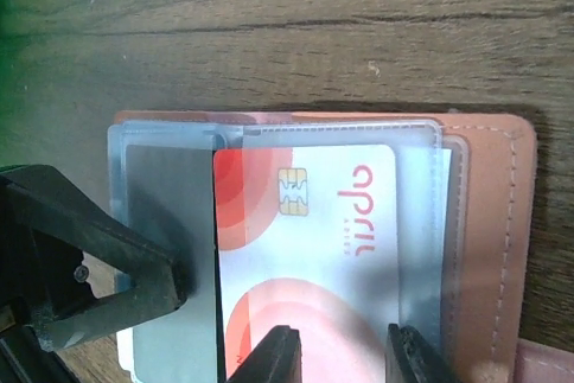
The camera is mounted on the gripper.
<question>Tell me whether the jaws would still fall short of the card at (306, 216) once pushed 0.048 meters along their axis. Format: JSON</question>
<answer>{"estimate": false}</answer>
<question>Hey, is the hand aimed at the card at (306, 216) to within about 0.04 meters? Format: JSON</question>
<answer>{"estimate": true}</answer>
